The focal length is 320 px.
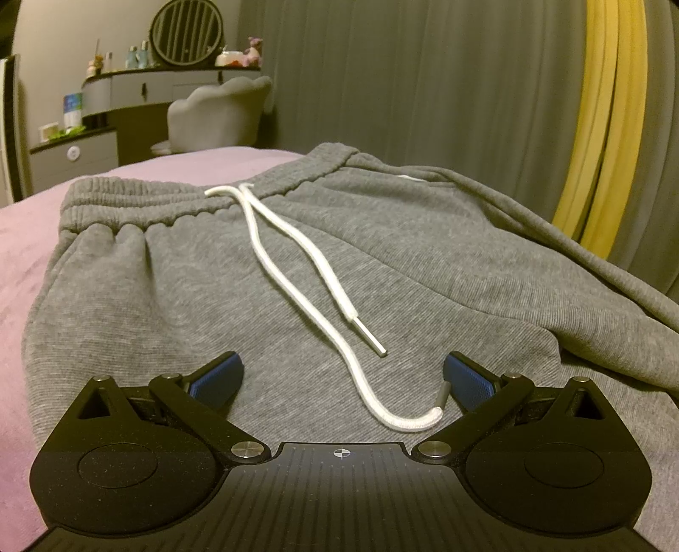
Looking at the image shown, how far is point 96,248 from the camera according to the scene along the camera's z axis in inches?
5.83

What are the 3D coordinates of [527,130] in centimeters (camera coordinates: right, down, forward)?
(57.6, -46.7, 78.0)

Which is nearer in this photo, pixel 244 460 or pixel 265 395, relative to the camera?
pixel 244 460

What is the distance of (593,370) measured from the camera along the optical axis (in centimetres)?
12.2

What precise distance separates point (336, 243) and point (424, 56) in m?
1.05

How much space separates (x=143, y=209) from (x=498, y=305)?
23.2 centimetres

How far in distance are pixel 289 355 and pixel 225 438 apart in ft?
0.21

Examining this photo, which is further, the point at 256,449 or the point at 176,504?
the point at 256,449

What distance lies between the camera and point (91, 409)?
64 mm

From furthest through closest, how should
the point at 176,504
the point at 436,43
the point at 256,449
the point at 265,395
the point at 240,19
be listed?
the point at 240,19 → the point at 436,43 → the point at 265,395 → the point at 256,449 → the point at 176,504

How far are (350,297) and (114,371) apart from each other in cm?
11.3

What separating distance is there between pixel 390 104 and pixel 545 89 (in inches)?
22.50

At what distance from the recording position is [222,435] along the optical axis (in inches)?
2.52

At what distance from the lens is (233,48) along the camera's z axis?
5.146ft

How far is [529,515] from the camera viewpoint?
36 millimetres

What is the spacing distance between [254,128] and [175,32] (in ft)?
3.27

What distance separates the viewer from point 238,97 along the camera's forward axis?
1.18 metres

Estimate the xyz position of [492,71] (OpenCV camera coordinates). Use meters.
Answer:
(0.474, -0.660, 0.755)

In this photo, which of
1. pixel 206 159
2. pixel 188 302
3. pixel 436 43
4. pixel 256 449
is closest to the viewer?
pixel 256 449

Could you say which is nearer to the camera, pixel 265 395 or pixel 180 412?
pixel 180 412

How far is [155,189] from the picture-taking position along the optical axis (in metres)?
0.21

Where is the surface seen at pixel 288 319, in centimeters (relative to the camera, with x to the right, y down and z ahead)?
(-2.5, 1.8, 14.4)

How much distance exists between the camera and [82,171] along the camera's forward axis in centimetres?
112.3
